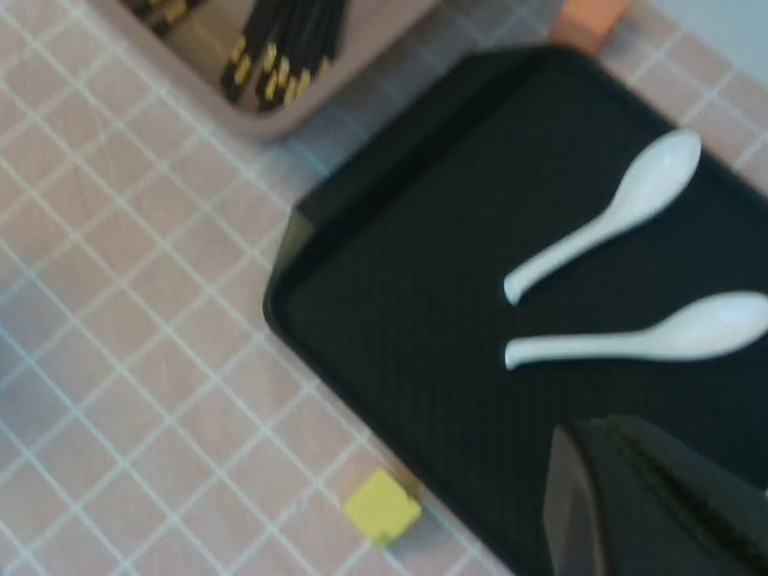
Does the width of the yellow cube at <382, 506> exceed 6 centimetres? Answer yes or no. -> no
Looking at this photo, what's the depth of the yellow cube at <382, 506>? Tell me briefly. -> About 42.2 centimetres.
